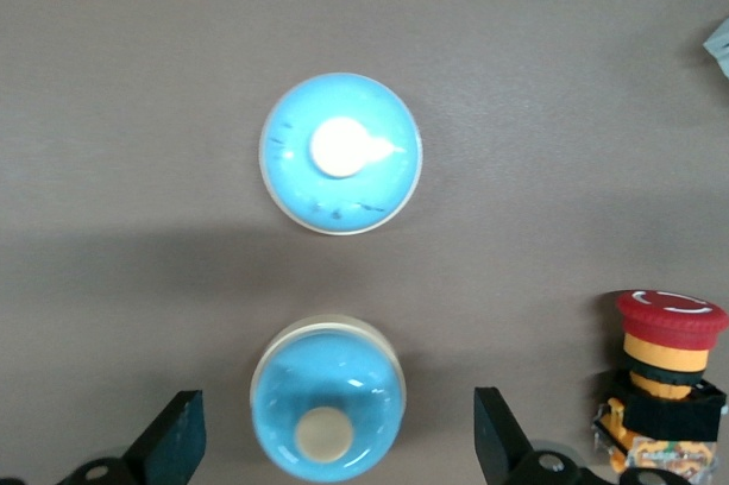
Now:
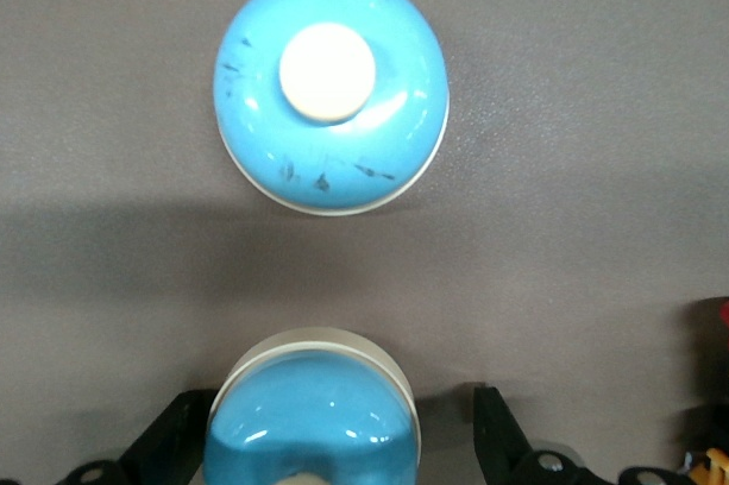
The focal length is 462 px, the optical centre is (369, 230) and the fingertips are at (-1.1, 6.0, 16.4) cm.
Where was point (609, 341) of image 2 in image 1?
[541, 323]
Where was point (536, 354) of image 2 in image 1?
[488, 333]
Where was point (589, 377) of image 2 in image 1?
[527, 350]
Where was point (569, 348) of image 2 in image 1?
[511, 329]
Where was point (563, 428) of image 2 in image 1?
[509, 388]
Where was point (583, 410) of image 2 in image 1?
[523, 374]
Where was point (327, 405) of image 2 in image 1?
[339, 365]
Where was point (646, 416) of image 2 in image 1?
[569, 378]
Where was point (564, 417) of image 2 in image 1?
[510, 380]
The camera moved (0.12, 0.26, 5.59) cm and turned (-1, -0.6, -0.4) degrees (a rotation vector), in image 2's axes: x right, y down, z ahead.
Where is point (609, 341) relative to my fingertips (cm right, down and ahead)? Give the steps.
Same point in image 1: (541, 323)
Lens distortion: small
Without the rotation = (541, 323) rotated by (1, 0.6, 0.4) degrees = (545, 316)
Shift in x = 545 − 609 = -64 px
Pixels from centre = 545 − 369 = 176 px
Depth = (focal length × move right − pixels from centre × move ahead) ÷ shift = (462 × 0.12 − 176 × 5.59) ÷ (-64) = (55.44 − 983.84) ÷ (-64) = -928.4 ÷ (-64) = 14.5 cm
Right of the camera = (x − centre x) × depth ÷ focal length = (609 − 369) × 14.5 ÷ 462 = 7.5 cm
Down from the camera = (y − centre y) × depth ÷ focal length = (341 − 230) × 14.5 ÷ 462 = 3.5 cm
From the fingertips = (right, down, depth) − fingertips = (7.5, 3.5, 14.5) − (-1.1, 6.0, 16.4) = (8.6, -2.5, -1.9) cm
Is that point where the fingertips would close? no
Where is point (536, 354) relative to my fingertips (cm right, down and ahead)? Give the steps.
Same point in image 1: (488, 333)
Lens distortion: small
Without the rotation = (488, 333) rotated by (1, 0.6, 0.4) degrees = (492, 326)
Shift in x = 492 − 536 = -44 px
Pixels from centre = 492 − 369 = 123 px
Depth = (focal length × move right − pixels from centre × move ahead) ÷ shift = (462 × 0.12 − 123 × 5.59) ÷ (-44) = (55.44 − 687.57) ÷ (-44) = -632.13 ÷ (-44) = 14.4 cm
Right of the camera = (x − centre x) × depth ÷ focal length = (536 − 369) × 14.4 ÷ 462 = 5.2 cm
Down from the camera = (y − centre y) × depth ÷ focal length = (354 − 230) × 14.4 ÷ 462 = 3.9 cm
From the fingertips = (right, down, depth) − fingertips = (5.2, 3.9, 14.4) − (-1.1, 6.0, 16.4) = (6.3, -2.1, -2.0) cm
Is that point where the fingertips would close? no
